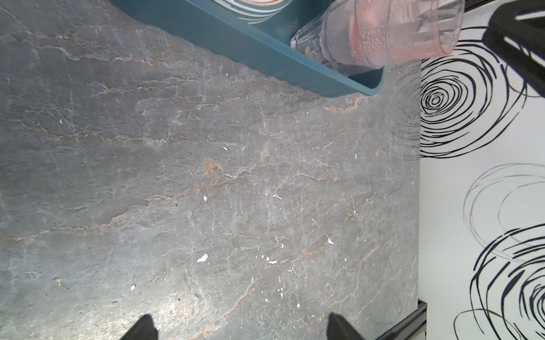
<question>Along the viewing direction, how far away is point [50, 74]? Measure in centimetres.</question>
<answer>Roughly 15.1cm</answer>
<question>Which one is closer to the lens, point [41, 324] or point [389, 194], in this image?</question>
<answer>Point [41, 324]</answer>
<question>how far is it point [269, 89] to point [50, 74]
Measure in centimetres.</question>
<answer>Roughly 21.0cm</answer>
